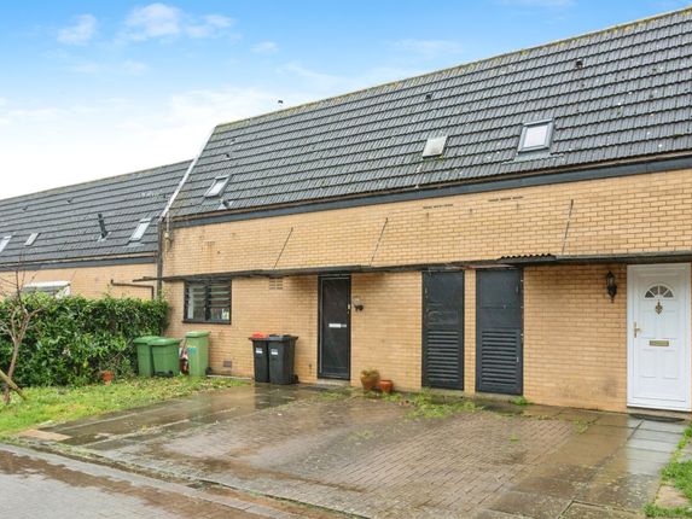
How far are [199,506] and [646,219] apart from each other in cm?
769

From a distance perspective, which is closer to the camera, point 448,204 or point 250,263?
point 448,204

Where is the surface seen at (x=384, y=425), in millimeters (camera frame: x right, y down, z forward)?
(586, 2513, 9325)

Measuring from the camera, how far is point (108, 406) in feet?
36.9

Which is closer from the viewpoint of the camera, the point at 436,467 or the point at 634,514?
the point at 634,514

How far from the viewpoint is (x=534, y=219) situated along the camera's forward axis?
1068 centimetres

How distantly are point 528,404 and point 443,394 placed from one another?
164 cm

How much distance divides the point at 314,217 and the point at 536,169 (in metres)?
5.07

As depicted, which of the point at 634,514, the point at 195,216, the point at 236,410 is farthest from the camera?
the point at 195,216

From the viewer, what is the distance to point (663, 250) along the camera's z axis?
9.35 metres

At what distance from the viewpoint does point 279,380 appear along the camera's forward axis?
13.5 m

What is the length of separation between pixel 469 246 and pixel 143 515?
24.6ft

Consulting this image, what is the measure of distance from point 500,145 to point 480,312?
3.17 metres

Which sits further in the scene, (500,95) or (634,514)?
(500,95)

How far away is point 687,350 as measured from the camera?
9204 millimetres

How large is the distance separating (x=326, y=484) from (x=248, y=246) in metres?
8.98

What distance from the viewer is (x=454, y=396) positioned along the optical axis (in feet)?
37.3

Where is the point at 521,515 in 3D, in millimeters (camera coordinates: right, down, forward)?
(1576, 2308, 5534)

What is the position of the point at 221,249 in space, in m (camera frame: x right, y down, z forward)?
(-3.11, -0.26, 15.45)

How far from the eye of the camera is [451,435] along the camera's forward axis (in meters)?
8.66

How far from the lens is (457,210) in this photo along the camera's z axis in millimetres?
11605

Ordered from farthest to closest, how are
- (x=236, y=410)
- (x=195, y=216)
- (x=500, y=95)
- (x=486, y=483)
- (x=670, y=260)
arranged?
(x=195, y=216)
(x=500, y=95)
(x=236, y=410)
(x=670, y=260)
(x=486, y=483)

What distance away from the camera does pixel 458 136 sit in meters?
12.5
